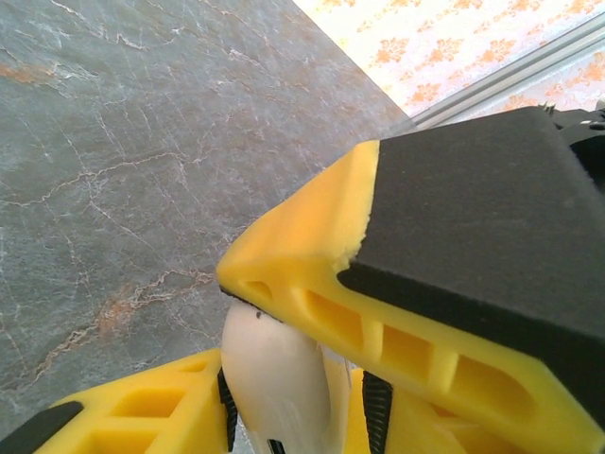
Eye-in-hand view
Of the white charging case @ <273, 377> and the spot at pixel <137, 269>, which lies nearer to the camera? the white charging case @ <273, 377>
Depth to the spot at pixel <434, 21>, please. 0.519 m
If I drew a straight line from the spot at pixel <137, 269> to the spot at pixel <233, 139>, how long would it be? 0.113 m
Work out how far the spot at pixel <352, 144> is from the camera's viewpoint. 0.390 m
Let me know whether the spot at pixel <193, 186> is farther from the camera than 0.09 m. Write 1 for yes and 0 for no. 1
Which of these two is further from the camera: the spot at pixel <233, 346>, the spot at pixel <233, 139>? the spot at pixel <233, 139>
